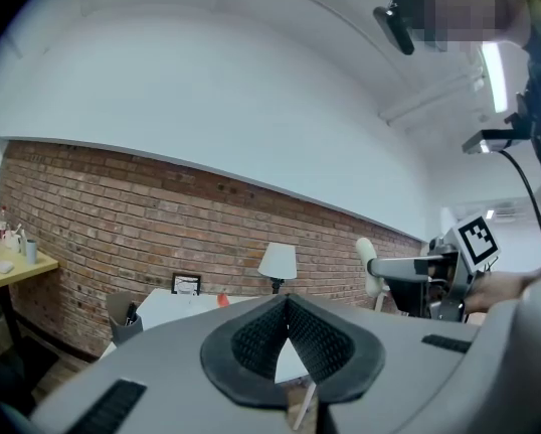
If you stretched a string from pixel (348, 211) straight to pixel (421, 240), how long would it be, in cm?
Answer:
212.0 cm
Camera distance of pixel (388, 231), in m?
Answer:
1.555 m
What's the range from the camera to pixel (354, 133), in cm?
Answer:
120.5 cm
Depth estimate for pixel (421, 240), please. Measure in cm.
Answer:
183.5 cm
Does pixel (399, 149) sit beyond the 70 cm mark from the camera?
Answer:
yes
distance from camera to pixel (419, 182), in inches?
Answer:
74.2 in
